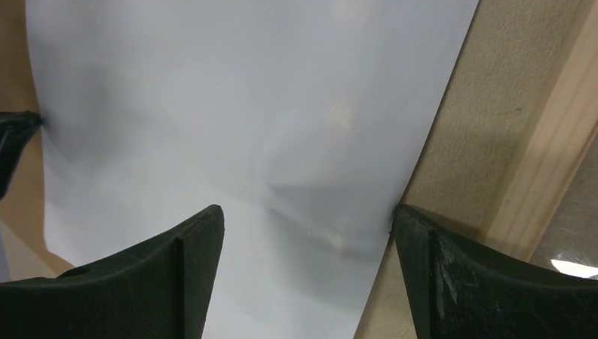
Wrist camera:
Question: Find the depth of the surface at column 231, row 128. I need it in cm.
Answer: 18.2 cm.

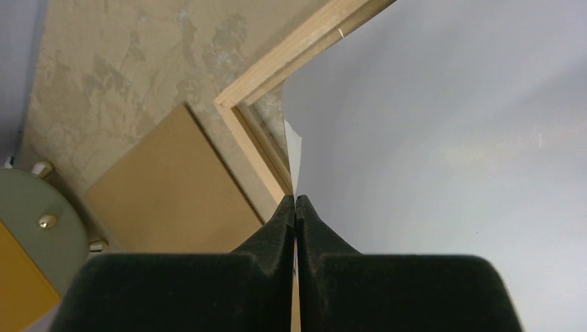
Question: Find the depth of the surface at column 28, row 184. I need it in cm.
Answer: 43.9 cm.

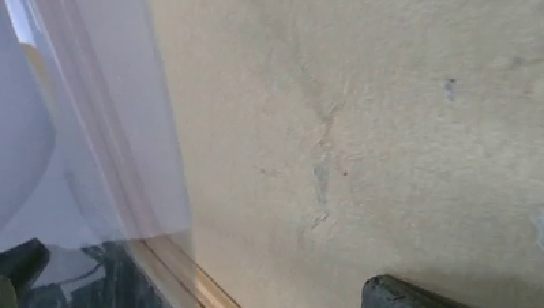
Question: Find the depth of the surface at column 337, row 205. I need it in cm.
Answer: 15.5 cm.

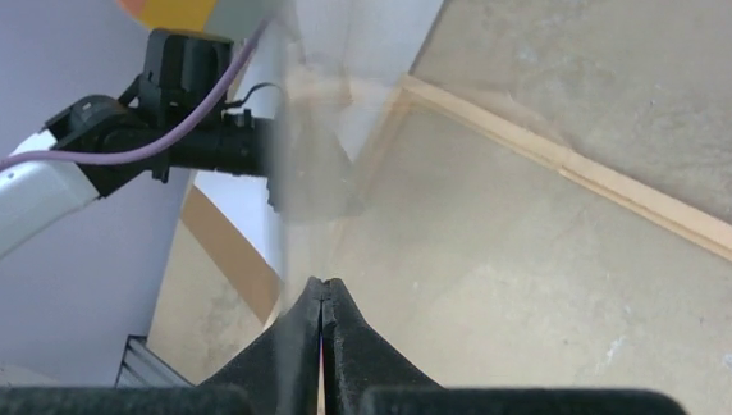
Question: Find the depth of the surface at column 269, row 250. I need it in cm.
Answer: 69.7 cm.

